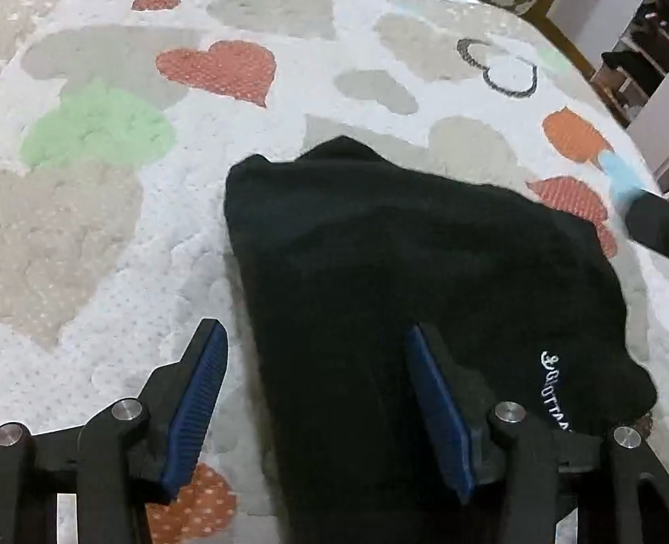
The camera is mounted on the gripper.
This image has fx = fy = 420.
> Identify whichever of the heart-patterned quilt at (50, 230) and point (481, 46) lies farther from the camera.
point (481, 46)
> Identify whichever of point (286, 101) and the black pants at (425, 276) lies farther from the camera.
point (286, 101)
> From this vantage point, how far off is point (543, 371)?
16.6 cm
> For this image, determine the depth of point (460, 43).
41.0 cm
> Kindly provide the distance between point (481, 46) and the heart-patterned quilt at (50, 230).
47.8 cm
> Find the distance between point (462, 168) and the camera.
28.3 cm
